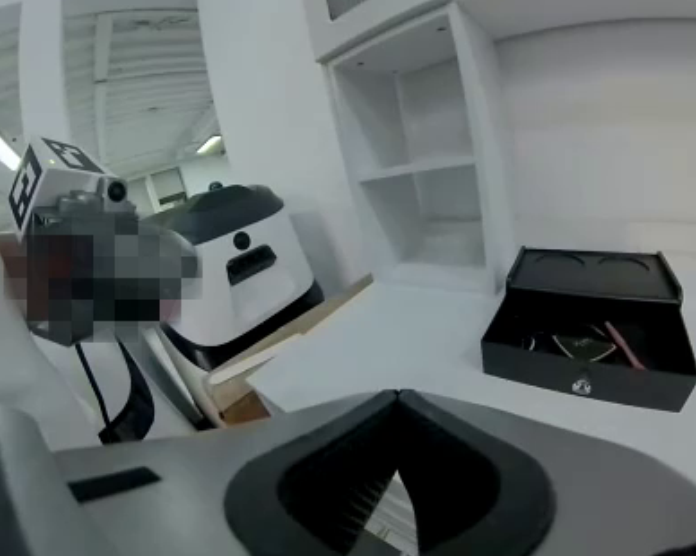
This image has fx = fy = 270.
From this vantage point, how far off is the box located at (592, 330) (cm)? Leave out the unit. 27.9
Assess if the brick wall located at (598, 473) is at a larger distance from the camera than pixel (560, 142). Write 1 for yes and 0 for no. Not in frame.
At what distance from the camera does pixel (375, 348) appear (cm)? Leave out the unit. 43.2
